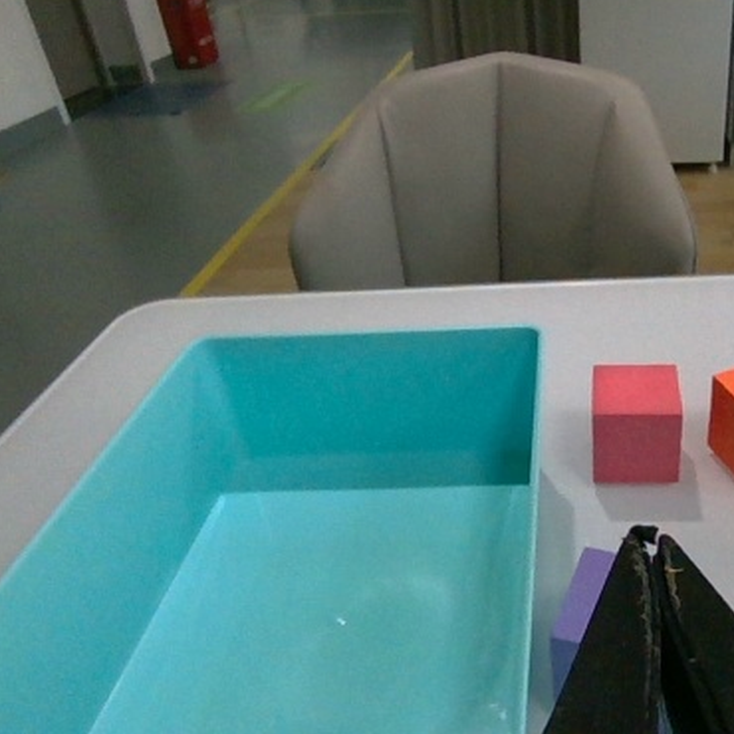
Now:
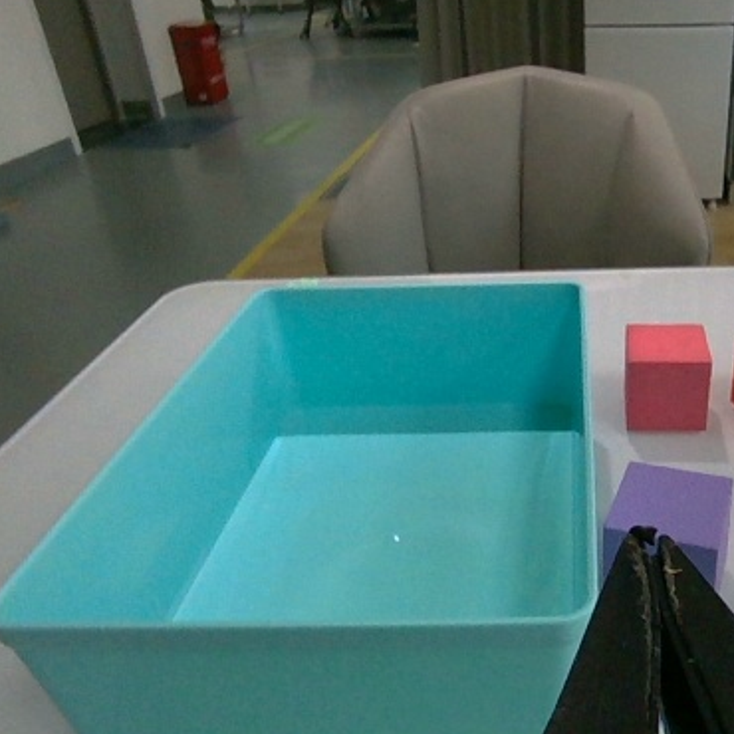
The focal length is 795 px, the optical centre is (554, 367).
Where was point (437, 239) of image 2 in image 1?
[411, 239]
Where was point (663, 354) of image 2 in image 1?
[631, 403]
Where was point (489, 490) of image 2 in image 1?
[442, 559]
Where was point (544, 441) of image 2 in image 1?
[504, 497]
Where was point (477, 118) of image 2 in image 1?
[449, 111]
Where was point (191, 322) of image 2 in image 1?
[144, 349]
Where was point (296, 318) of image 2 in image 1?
[238, 365]
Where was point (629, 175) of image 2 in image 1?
[611, 172]
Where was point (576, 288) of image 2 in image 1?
[535, 333]
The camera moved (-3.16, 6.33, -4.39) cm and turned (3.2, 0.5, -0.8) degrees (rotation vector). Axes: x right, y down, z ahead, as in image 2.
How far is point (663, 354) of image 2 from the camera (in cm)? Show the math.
Same point in image 1: (631, 403)
Lens distortion: small
Without the rotation = (631, 403) rotated by (-3.2, -0.5, 0.8) degrees = (623, 449)
Parallax in y = 449 - 354 = 95 px
Pixels from centre = 449 - 367 = 82 px
Depth = (focal length × move down - pixels from centre × move ahead) / parallax = (795 × 6.33 - 82 × (-4.39)) / 95 = (5032.35 - (-359.98)) / 95 = 5392.33 / 95 = 56.8 cm
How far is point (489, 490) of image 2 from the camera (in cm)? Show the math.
Same point in image 1: (442, 559)
Lens distortion: small
Without the rotation = (442, 559) rotated by (-3.2, -0.5, 0.8) degrees = (430, 605)
Parallax in y = 605 - 490 = 115 px
Pixels from centre = 605 - 367 = 238 px
Depth = (focal length × move down - pixels from centre × move ahead) / parallax = (795 × 6.33 - 238 × (-4.39)) / 115 = (5032.35 - (-1044.82)) / 115 = 6077.17 / 115 = 52.8 cm
